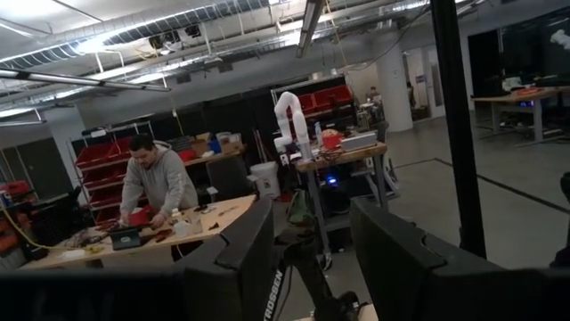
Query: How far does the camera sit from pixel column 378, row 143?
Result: 2.54 metres
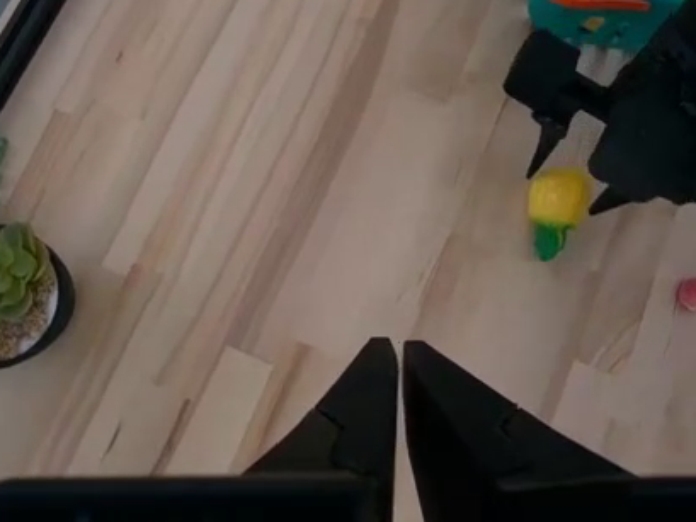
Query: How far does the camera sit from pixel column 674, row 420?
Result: 0.47 metres
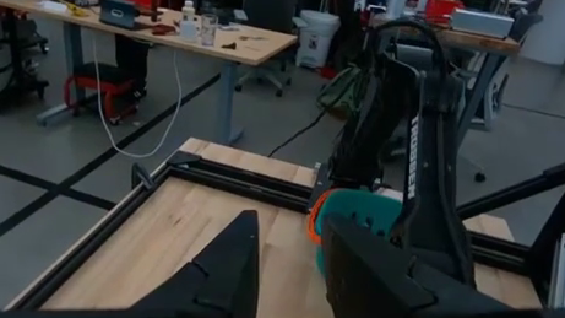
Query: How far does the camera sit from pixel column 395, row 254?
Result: 0.08 metres
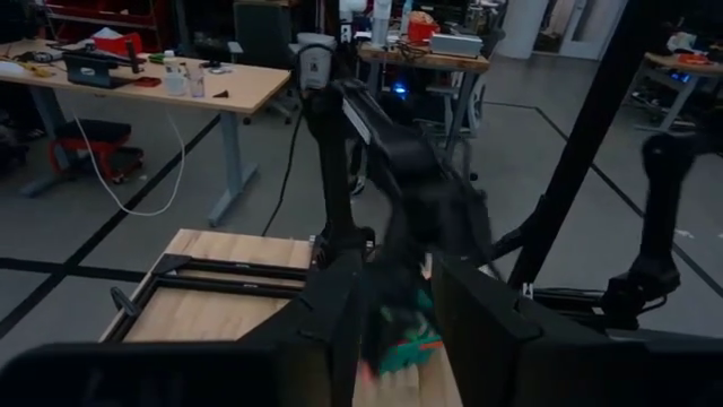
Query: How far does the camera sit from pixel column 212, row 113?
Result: 3.68 metres
